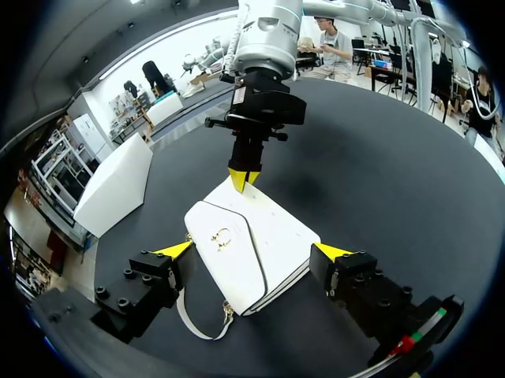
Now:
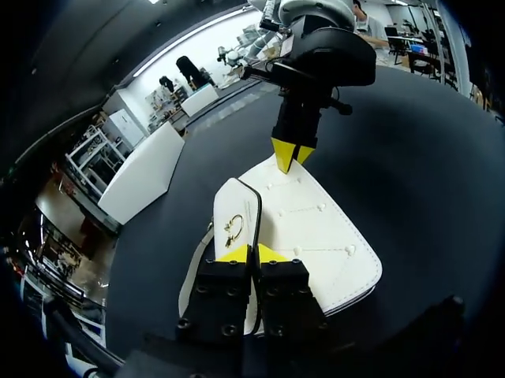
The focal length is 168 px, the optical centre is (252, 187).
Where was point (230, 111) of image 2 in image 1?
[197, 124]
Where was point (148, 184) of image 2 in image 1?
[124, 197]
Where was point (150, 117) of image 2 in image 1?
[112, 123]
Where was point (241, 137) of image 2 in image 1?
[210, 152]
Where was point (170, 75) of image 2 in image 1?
[134, 79]
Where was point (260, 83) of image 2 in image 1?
[224, 95]
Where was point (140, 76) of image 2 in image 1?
[106, 79]
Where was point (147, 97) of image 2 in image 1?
[110, 101]
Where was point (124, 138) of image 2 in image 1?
[86, 145]
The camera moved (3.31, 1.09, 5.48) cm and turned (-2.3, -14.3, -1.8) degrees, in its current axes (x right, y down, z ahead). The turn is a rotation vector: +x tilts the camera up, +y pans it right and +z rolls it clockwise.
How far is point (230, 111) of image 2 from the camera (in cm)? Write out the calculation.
In image 1: (197, 124)
Lens distortion: too large to triangulate
Depth ≈ 75.4 cm
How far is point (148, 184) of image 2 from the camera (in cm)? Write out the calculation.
In image 1: (124, 197)
Lens distortion: too large to triangulate
Depth ≈ 45.0 cm
